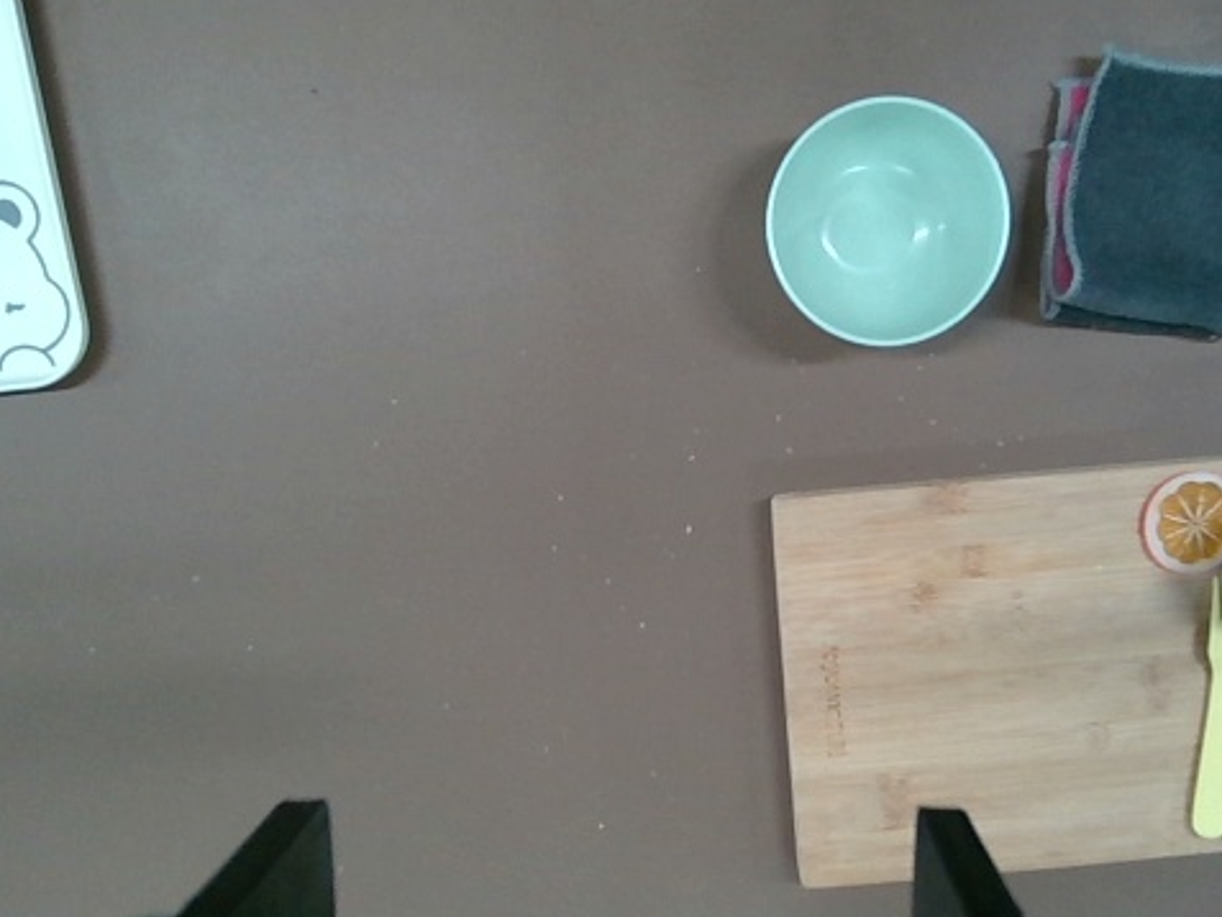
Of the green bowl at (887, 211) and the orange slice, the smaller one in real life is the orange slice.
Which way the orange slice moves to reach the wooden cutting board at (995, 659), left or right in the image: left.
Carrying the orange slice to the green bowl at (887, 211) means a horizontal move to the left in the frame.
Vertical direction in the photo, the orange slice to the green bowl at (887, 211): up.
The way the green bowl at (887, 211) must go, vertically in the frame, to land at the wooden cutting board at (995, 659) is down.
